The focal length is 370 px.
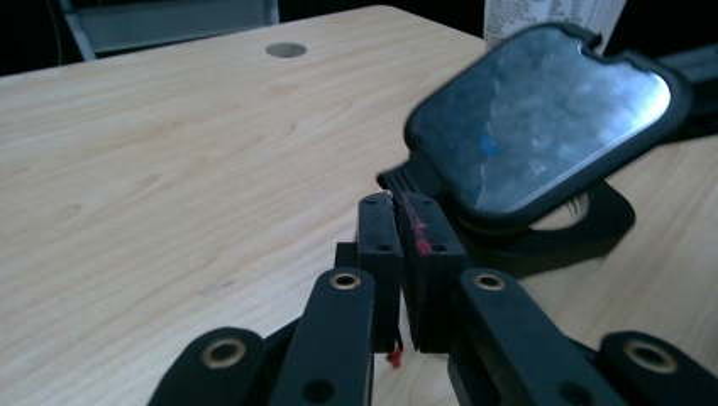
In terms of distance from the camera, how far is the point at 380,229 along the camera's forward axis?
0.289ft

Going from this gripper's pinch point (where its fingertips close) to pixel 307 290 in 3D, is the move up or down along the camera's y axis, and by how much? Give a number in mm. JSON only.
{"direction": "down", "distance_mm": 40}

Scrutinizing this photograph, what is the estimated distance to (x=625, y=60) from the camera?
0.117 m

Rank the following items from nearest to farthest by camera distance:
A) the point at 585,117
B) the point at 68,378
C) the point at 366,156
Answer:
the point at 585,117 → the point at 68,378 → the point at 366,156

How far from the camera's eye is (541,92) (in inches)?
4.90

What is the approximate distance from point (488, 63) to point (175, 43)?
166.4cm

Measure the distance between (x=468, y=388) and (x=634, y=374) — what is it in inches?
1.04

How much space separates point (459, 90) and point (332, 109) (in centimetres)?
22.1

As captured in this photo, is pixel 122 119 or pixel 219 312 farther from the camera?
pixel 122 119

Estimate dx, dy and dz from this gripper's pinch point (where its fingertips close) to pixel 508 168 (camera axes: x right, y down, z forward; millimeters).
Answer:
(39, -19, 7)

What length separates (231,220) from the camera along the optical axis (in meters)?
0.234

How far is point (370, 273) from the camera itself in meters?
0.077

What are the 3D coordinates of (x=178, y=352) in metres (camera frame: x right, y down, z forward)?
(-0.085, 0.070, 0.171)

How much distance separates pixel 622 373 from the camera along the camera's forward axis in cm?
5.0

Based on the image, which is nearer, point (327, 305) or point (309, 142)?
point (327, 305)

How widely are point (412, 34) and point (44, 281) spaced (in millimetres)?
486

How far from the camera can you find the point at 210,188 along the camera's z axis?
25.5cm

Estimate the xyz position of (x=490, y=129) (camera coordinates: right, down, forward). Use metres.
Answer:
(0.046, -0.026, 0.128)

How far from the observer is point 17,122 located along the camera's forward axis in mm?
300

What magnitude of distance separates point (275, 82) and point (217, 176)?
0.158 metres

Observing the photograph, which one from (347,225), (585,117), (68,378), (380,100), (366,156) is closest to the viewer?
(585,117)

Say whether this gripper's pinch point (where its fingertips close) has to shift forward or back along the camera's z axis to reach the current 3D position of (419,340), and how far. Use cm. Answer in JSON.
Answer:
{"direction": "back", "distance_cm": 3.2}

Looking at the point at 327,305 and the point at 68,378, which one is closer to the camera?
the point at 327,305

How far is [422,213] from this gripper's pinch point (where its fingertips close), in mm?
22

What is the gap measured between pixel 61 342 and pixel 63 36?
5.546ft

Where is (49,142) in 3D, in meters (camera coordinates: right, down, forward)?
(-0.240, -0.047, 0.283)

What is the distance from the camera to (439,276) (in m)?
0.076
